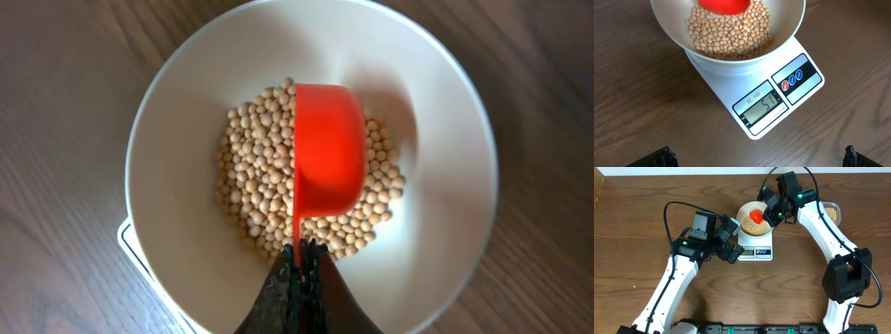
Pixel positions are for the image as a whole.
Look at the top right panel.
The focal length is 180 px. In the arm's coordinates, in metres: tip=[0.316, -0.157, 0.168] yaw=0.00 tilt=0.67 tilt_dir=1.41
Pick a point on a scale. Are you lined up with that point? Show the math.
Scale: at (770, 103)
Where the gripper would land if lowered vertically: (745, 143)
Offset right in the picture ~ 0.035 m
Offset up in the picture ~ 0.059 m
Picture right, in the arm's axes = (cos(yaw), sin(yaw)) = (cos(0.00), sin(0.00)) = (1.000, 0.000)
Picture up, in the arm's axes = (-sin(yaw), cos(yaw)) = (0.000, 1.000)
Move = offset right * picture right + offset up * picture up = 0.035 * (1.000, 0.000) + 0.059 * (0.000, 1.000) = (0.035, 0.059) m
Target = tip + move = (0.316, -0.157) + (0.035, 0.059) = (0.351, -0.098) m
Distance to move = sqrt(0.035**2 + 0.059**2) = 0.069 m
Lined up (within 0.02 m)? 0.069 >= 0.02, so no
